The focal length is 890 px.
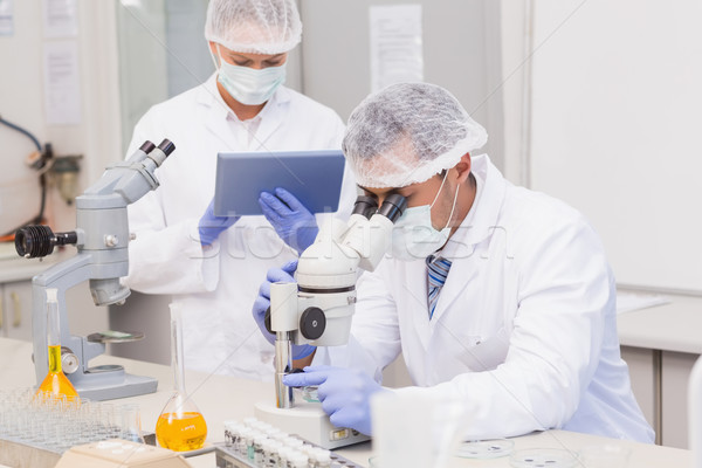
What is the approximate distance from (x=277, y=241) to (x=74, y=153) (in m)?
1.72

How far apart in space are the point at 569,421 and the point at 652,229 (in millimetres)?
1309

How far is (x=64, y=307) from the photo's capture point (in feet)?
5.76

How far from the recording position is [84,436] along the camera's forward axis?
1.34 meters

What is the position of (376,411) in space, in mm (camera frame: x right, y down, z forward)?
(18, 128, 642)

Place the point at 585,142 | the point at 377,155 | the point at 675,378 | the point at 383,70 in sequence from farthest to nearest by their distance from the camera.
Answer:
the point at 383,70 → the point at 585,142 → the point at 675,378 → the point at 377,155

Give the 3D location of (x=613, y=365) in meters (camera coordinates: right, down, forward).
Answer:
(0.50, 0.25, 1.71)

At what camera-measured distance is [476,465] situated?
132cm

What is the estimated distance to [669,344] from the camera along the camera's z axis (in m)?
2.27

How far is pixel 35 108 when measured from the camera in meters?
3.83

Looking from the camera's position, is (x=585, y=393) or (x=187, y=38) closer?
(x=585, y=393)

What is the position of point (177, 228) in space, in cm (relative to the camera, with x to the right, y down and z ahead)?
(-46, -1, 236)

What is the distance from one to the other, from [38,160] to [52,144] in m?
0.10

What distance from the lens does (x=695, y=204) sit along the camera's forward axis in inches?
105

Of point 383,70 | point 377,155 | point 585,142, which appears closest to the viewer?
point 377,155

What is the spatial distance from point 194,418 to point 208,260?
1.02 meters

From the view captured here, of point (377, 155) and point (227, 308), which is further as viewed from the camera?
point (227, 308)

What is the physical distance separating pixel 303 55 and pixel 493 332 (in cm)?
227

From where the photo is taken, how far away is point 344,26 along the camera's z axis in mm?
3564

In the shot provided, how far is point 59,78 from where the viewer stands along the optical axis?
378 cm

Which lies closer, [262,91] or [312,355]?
[312,355]

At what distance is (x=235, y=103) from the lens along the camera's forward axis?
253cm

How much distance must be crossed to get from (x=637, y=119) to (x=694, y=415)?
2.24 m
